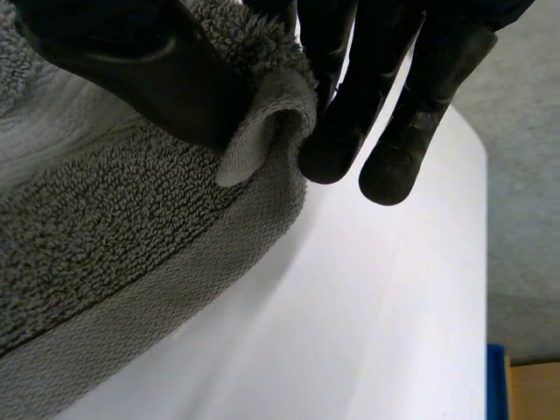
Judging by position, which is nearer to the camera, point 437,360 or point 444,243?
point 437,360

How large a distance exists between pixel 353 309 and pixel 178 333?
11.9cm

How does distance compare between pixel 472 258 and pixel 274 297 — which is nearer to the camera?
pixel 274 297

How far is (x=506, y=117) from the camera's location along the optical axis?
57.5cm

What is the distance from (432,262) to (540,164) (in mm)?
437

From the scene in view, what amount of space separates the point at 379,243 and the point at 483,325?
0.154 m

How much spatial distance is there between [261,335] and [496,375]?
0.927 metres

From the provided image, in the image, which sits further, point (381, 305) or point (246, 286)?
point (381, 305)

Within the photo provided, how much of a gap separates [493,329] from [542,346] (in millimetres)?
103

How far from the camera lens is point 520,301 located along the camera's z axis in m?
0.775

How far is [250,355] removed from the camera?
0.170 meters

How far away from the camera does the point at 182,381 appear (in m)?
0.147

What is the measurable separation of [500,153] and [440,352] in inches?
19.14

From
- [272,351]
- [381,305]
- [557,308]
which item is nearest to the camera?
[272,351]

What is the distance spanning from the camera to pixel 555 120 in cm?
54.6

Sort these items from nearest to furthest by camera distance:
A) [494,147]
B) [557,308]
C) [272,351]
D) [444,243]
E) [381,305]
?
[272,351] → [381,305] → [444,243] → [494,147] → [557,308]

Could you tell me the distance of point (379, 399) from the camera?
0.206 meters

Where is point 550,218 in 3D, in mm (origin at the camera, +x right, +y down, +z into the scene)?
(511, 21, 637)

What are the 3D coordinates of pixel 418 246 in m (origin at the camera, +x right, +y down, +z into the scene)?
(0.129, 0.036, 0.312)

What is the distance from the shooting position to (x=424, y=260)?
0.309 meters

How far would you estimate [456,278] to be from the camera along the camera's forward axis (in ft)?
1.087

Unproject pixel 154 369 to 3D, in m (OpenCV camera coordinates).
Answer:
(-0.051, 0.068, 0.143)

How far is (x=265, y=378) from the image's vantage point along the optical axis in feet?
0.556
